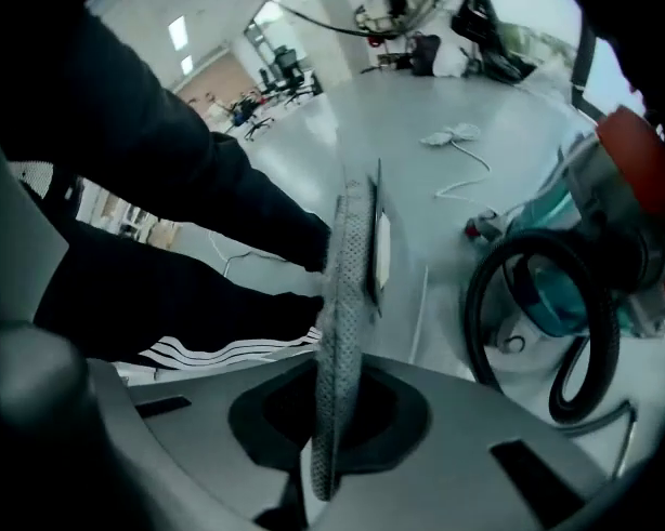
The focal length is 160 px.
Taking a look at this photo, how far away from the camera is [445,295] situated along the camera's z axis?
360 mm

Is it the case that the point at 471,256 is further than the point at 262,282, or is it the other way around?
the point at 262,282

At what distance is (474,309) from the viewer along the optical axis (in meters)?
0.285

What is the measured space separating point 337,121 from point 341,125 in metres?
0.096

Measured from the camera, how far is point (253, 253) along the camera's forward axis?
0.658 metres

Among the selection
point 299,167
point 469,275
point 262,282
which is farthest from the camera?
point 299,167

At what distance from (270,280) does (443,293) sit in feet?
1.808

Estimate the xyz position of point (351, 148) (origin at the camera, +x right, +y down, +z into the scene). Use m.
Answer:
(0.090, -0.566, 0.697)

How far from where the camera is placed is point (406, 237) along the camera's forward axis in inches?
17.78

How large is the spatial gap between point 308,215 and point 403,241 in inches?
11.98

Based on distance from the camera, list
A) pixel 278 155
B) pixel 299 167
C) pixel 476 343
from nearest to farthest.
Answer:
pixel 476 343 < pixel 299 167 < pixel 278 155

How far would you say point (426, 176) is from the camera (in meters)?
0.495

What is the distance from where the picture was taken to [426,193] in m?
0.475

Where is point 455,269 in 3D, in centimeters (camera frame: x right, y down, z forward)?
(32.1, 1.0, 37.0)

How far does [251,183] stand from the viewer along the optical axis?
18.3 cm

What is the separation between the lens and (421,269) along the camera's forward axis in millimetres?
405

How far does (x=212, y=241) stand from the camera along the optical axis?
2.756 ft

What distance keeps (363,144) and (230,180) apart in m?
0.756

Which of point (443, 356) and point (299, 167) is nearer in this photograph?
point (443, 356)

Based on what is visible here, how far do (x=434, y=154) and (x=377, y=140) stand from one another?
0.283 meters

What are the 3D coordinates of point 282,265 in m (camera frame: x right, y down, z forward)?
(-0.183, 0.000, 0.581)

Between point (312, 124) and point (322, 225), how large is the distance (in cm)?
116.5

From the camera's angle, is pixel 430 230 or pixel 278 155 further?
pixel 278 155
